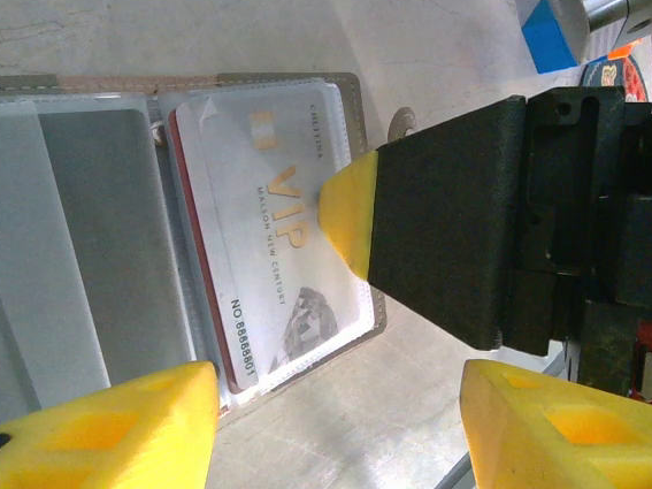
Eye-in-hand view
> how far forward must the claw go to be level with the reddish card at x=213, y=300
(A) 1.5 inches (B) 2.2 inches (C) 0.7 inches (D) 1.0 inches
(A) 1.5 inches
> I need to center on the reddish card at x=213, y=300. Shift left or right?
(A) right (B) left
(B) left
